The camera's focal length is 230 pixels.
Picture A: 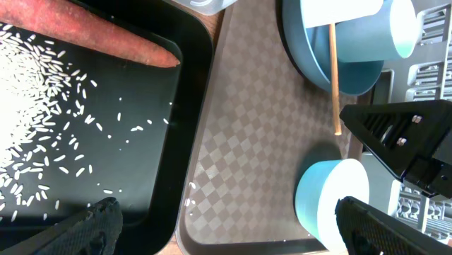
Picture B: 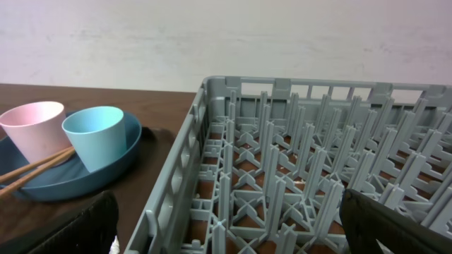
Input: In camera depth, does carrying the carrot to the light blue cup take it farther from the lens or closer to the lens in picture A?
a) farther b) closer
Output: a)
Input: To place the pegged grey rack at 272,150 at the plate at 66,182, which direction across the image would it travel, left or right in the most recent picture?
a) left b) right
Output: a)
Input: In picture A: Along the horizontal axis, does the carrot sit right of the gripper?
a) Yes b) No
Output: b)
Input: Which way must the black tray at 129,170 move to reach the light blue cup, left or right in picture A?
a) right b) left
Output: a)
